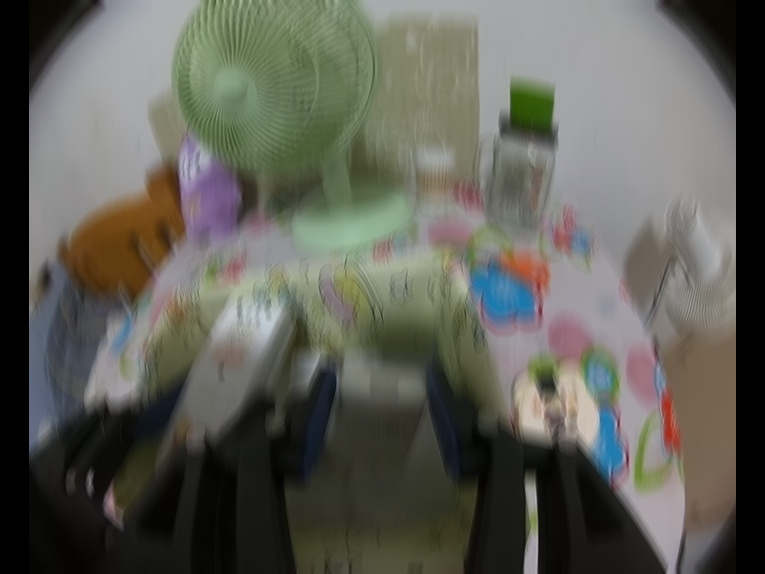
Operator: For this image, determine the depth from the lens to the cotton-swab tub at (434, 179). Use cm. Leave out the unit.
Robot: 33.5
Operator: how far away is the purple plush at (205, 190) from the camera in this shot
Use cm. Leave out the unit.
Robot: 33.6
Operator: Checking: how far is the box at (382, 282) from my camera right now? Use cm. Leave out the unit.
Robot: 15.7
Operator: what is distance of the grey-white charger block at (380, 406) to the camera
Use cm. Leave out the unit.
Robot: 11.0
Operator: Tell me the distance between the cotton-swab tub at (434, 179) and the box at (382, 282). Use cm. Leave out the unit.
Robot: 24.6
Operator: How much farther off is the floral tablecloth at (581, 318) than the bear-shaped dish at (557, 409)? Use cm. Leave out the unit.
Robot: 5.7
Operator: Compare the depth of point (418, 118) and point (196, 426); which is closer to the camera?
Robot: point (196, 426)
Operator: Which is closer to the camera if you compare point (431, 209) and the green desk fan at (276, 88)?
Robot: green desk fan at (276, 88)
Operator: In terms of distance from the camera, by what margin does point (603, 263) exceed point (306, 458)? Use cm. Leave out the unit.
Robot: 19.6
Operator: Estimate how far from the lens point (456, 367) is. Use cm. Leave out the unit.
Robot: 13.0
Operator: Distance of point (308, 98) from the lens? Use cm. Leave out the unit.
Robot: 15.3
